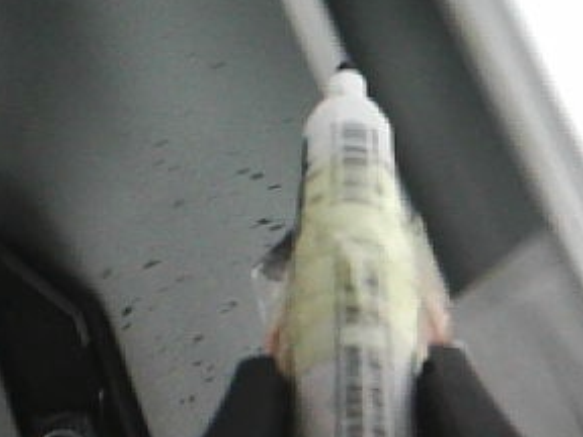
Operator: What's the z-distance of the spot at pixel [191, 183] from the camera?
A) 31.4cm B) 219.0cm C) 114.6cm D) 60.0cm
Robot: C)
Operator: Tell me which of the spot at pixel [104, 346] and the spot at pixel [377, 183] is more distant from the lens.
A) the spot at pixel [104, 346] B) the spot at pixel [377, 183]
Robot: A)
Operator: The spot at pixel [300, 427] to the spot at pixel [203, 59], how far?
A) 54.4cm B) 110.9cm C) 26.7cm D) 225.8cm
Robot: B)
Operator: Depth to the spot at pixel [203, 59], please.
A) 118.3cm B) 82.9cm
Robot: A)
Operator: Can you tell me whether the spot at pixel [541, 49] or the spot at pixel [300, 427] is closer to the camera?
A) the spot at pixel [541, 49] B) the spot at pixel [300, 427]
Robot: B)
